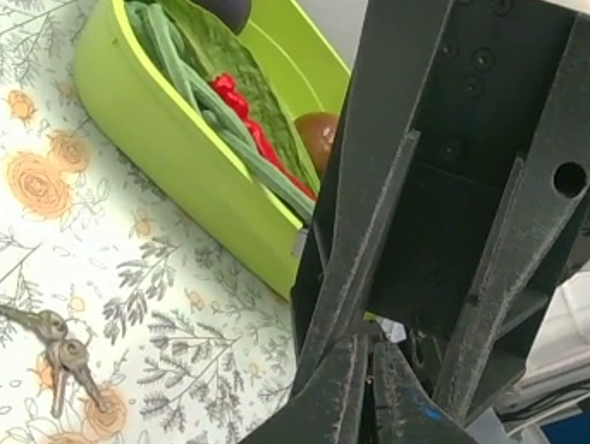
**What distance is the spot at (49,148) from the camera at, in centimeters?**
44.7 cm

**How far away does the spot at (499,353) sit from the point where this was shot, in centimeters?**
19.0 cm

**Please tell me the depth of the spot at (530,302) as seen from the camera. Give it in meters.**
0.180 m

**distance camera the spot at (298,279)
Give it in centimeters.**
21.0 cm

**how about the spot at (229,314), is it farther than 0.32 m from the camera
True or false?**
True

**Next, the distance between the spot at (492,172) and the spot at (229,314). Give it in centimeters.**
35.1 cm

